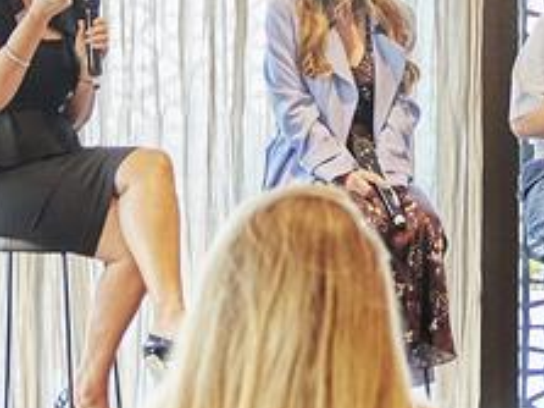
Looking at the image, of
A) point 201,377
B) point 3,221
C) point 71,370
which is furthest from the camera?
point 71,370

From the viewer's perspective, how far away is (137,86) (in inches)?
188

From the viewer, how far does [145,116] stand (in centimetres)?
479

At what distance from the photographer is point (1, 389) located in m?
4.73

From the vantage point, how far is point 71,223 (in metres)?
3.70

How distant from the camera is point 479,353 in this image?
4904mm

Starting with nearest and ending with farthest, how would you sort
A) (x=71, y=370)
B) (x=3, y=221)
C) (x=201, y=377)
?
1. (x=201, y=377)
2. (x=3, y=221)
3. (x=71, y=370)

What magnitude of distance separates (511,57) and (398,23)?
36.3 inches

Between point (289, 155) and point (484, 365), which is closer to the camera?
point (289, 155)

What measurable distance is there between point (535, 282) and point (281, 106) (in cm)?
128

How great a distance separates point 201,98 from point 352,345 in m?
3.11

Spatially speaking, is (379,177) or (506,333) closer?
(379,177)

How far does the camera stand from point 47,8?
12.2 feet

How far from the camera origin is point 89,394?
3.81 m

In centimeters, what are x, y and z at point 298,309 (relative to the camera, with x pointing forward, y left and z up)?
(175, -3, -10)

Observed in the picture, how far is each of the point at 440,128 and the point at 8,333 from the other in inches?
55.4

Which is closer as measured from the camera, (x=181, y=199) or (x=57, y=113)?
(x=57, y=113)

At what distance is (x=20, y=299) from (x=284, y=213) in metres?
2.99

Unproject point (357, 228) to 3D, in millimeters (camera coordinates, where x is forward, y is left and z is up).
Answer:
(1838, -89, -26)

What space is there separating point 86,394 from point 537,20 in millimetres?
1629

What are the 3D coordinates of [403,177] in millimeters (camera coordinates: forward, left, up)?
(4154, -312, 64)

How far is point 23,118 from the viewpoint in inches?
151

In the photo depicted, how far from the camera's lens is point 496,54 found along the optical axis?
500 centimetres
